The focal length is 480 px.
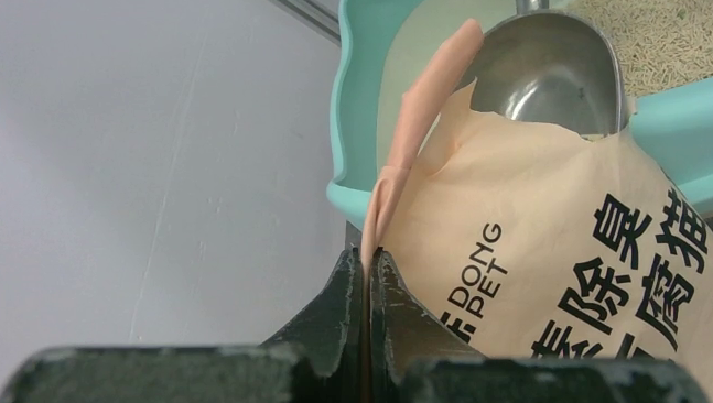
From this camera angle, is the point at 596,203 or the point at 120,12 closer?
the point at 596,203

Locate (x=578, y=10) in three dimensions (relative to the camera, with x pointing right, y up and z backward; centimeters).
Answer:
(21.7, 18.7, -45.5)

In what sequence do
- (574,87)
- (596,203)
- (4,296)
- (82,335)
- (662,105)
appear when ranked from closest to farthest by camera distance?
(596,203), (574,87), (662,105), (4,296), (82,335)

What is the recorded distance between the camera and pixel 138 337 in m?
0.46

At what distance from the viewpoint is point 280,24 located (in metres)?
0.72

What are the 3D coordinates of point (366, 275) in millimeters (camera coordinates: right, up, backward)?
(3, -19, -123)

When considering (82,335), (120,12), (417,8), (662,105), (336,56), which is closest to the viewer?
(662,105)

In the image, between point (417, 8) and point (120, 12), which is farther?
point (120, 12)

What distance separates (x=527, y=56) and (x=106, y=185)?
0.43 meters

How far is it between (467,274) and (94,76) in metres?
0.50

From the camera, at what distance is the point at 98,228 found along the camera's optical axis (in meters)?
0.47

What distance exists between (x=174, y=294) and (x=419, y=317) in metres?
0.46

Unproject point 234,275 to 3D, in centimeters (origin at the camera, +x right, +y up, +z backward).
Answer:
(-13.8, -8.5, -54.6)

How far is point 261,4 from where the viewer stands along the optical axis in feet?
2.31

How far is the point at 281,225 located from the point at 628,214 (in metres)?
0.48

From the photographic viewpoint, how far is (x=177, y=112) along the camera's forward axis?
1.849 feet

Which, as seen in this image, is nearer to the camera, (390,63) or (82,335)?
(82,335)

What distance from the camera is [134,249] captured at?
1.597 ft

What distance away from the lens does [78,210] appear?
464 millimetres

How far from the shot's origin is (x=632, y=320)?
0.541 ft

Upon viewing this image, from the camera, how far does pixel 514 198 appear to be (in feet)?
0.55

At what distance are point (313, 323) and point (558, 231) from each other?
0.351ft

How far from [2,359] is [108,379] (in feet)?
1.52
